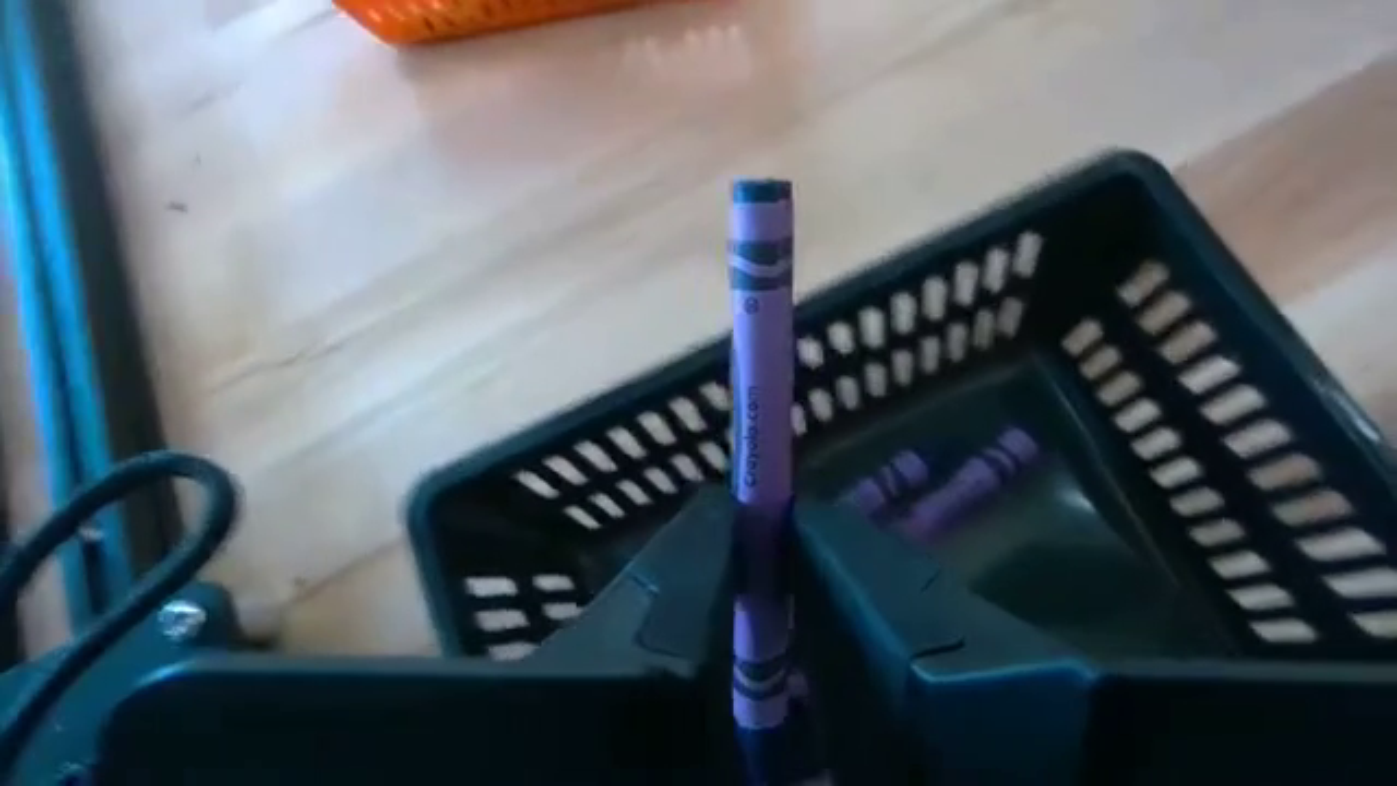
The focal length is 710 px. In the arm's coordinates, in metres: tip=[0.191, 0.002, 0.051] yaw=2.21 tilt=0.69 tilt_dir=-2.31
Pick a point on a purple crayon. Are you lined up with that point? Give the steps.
Purple crayon: at (983, 477)
Where the gripper would land if lowered vertically: (768, 522)
Offset right in the picture ≈ 0.046 m
Offset up in the picture ≈ 0.018 m
Picture right, in the arm's axes = (cos(yaw), sin(yaw)) = (cos(2.21), sin(2.21)) = (-0.597, 0.803)
Picture up, in the arm's axes = (-sin(yaw), cos(yaw)) = (-0.803, -0.597)
Move = offset right × picture right + offset up × picture up = 0.046 × (-0.597, 0.803) + 0.018 × (-0.803, -0.597) = (-0.042, 0.026) m
Target = tip + move = (0.191, 0.002) + (-0.042, 0.026) = (0.149, 0.028) m
Distance to move = √((-0.042)² + 0.026²) = 0.049 m
Lined up (within 0.02 m)? 0.049 ≥ 0.02, so no
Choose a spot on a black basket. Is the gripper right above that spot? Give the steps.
Black basket: at (1075, 319)
Where the gripper would land if lowered vertically: (768, 522)
Offset right in the picture ≈ 0.067 m
Offset up in the picture ≈ 0.050 m
Picture right, in the arm's axes = (cos(yaw), sin(yaw)) = (cos(2.21), sin(2.21)) = (-0.597, 0.803)
Picture up, in the arm's axes = (-sin(yaw), cos(yaw)) = (-0.803, -0.597)
Move = offset right × picture right + offset up × picture up = 0.067 × (-0.597, 0.803) + 0.050 × (-0.803, -0.597) = (-0.080, 0.024) m
Target = tip + move = (0.191, 0.002) + (-0.080, 0.024) = (0.111, 0.026) m
Distance to move = √((-0.080)² + 0.024²) = 0.084 m
Lined up (within 0.02 m)? 0.084 ≥ 0.02, so no
